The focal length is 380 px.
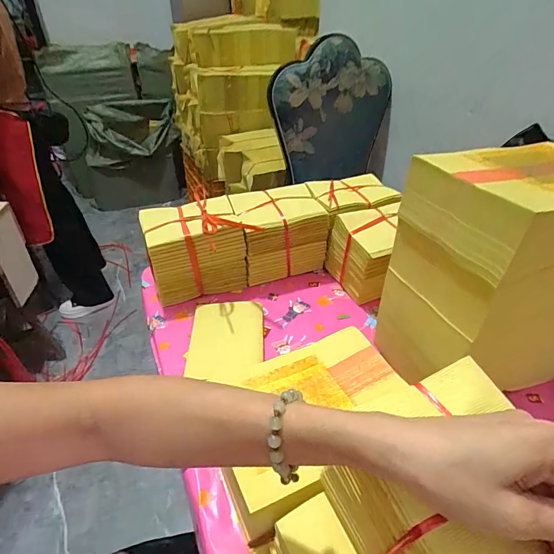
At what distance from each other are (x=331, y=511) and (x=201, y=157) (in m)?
1.780

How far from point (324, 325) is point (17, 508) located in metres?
1.103

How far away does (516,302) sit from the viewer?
0.397 metres

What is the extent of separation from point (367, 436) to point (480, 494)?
6.0cm

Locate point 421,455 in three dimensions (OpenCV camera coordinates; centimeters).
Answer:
(7.9, 9.8, 20.5)

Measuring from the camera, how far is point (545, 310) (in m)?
0.433

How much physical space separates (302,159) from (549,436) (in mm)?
1323

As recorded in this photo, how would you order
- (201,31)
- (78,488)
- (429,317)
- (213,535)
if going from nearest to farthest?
(213,535) < (429,317) < (78,488) < (201,31)

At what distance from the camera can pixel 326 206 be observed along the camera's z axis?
70.3 cm

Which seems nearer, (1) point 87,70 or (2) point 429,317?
(2) point 429,317

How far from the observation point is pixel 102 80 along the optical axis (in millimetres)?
2104

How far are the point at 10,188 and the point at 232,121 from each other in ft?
3.006

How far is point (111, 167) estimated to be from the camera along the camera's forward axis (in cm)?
234.9

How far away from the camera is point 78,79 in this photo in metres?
2.162

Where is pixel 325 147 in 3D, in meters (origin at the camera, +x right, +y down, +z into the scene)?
(0.199, -0.531, 1.537)

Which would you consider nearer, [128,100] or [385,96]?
[385,96]

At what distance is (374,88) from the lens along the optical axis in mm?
1298

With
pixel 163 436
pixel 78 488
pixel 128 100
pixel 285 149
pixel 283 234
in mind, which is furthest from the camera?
pixel 128 100

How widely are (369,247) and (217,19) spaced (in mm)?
1461

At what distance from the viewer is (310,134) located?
127.6cm

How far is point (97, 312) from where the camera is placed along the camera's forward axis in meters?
1.683

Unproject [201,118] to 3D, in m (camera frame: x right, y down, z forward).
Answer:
(-0.370, -0.782, 1.853)

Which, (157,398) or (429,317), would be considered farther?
(429,317)
